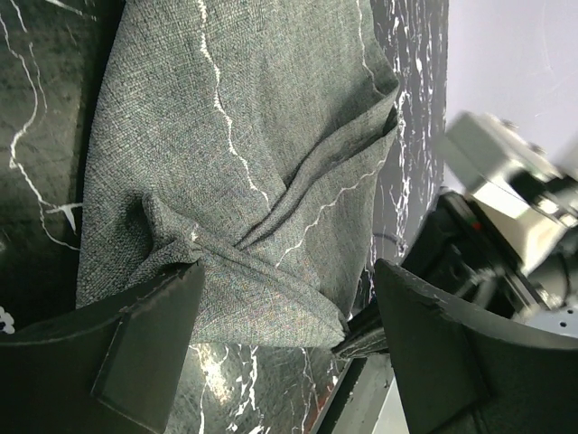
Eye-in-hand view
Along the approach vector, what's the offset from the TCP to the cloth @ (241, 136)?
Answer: 0.065 m
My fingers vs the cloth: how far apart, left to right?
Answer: 0.023 m left
